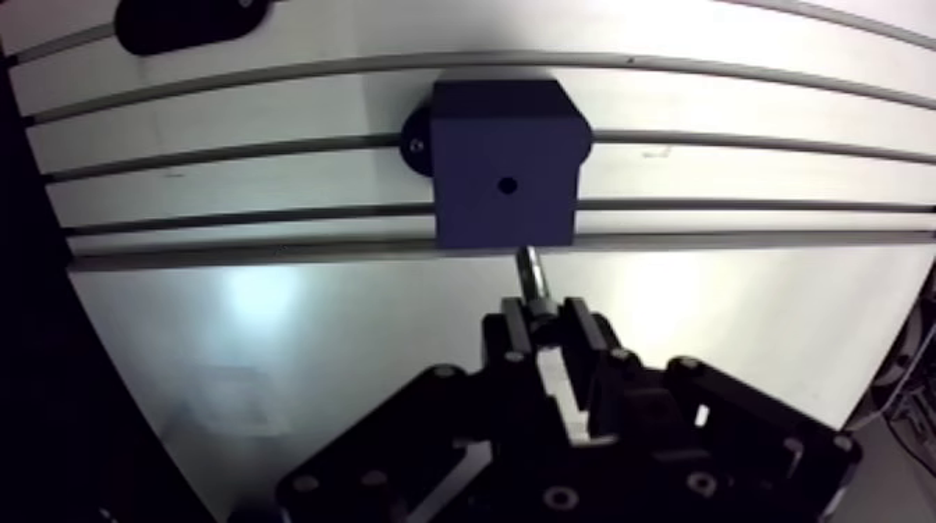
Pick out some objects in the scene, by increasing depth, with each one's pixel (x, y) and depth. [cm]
1. black plastic part: [507, 153]; 25.7 cm
2. black plastic part: [415, 143]; 31.5 cm

